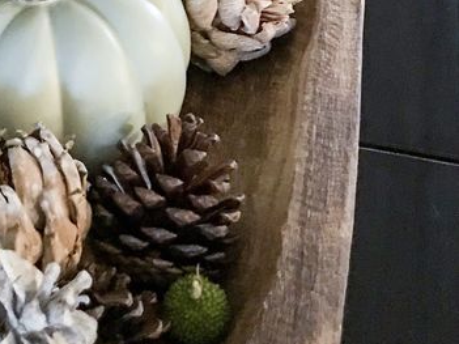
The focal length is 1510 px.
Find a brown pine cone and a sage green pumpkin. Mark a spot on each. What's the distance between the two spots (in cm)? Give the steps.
Brown pine cone: pixel (168, 204), depth: about 71.7 cm
Sage green pumpkin: pixel (55, 37), depth: about 75.8 cm
Offset in the image plane: about 9.5 cm
Depth offset = 75.8 - 71.7 = 4.1 cm
Straight-line distance = sqrt(offset in the image plane^2 + depth offset^2) = sqrt(9.5^2 + 4.1^2) = 10.3 cm
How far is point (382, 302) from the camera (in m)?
0.756
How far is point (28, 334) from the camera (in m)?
0.644
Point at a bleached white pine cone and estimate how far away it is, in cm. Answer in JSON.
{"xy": [3, 209], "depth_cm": 67.1}
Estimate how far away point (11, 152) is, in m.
0.694
